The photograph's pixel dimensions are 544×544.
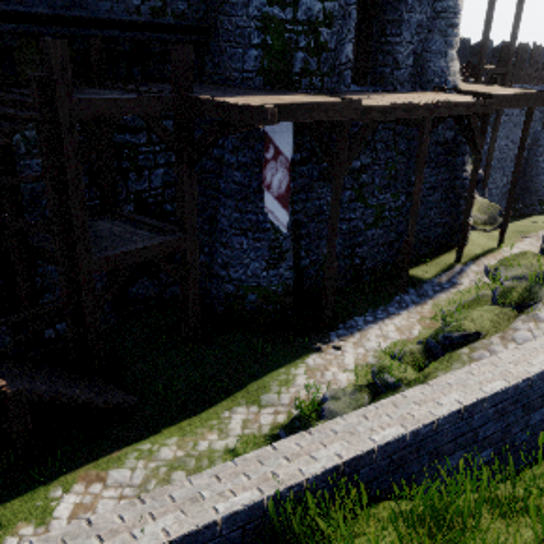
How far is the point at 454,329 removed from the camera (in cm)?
1330

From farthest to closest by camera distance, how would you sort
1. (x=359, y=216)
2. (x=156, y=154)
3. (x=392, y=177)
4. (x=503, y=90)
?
(x=503, y=90), (x=392, y=177), (x=359, y=216), (x=156, y=154)

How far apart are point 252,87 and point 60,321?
27.3 feet

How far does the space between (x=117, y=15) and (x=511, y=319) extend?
11.9 metres

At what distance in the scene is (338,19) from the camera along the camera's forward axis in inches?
745

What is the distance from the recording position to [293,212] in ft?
60.1

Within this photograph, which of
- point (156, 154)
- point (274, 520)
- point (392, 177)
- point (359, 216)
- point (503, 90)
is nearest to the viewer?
point (274, 520)

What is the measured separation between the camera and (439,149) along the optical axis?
77.9 feet

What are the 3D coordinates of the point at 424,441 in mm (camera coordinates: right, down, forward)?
(1386, 1539, 5151)

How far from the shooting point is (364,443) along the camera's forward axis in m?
4.75

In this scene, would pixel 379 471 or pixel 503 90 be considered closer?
pixel 379 471

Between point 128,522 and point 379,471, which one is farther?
point 379,471

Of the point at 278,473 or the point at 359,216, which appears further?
the point at 359,216

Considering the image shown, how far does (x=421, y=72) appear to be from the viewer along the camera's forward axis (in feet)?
73.8

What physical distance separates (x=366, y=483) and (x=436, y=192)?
805 inches

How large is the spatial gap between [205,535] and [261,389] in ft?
32.9

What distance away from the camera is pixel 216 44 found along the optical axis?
60.5 ft

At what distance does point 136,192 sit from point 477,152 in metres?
11.7

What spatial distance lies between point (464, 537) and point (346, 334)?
506 inches

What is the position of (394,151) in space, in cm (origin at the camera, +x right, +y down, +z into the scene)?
(440, -406, 2195)

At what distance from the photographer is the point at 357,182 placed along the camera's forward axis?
2046 centimetres

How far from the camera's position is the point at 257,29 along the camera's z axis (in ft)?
56.7

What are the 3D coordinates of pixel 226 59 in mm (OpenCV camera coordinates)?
(-1202, -5756, 18301)
